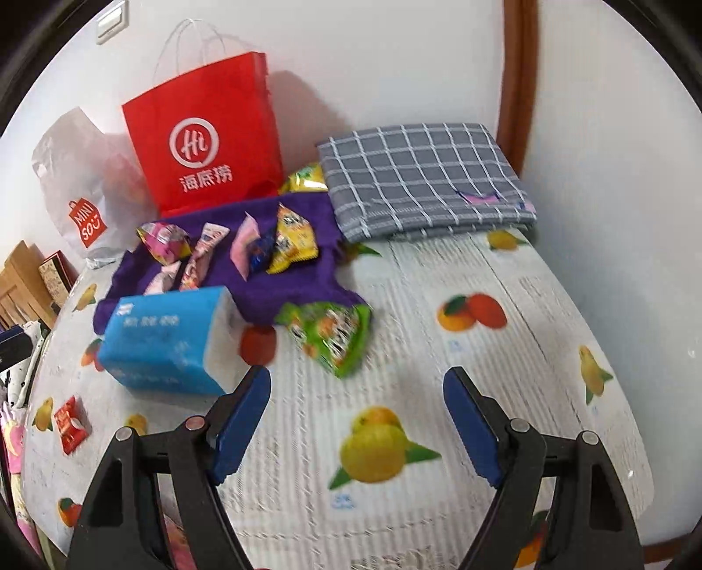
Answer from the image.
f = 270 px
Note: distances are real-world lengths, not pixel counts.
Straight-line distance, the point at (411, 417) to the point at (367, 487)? 0.068 m
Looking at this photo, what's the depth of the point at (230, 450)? 0.067 m
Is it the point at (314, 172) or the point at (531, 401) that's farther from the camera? The point at (314, 172)
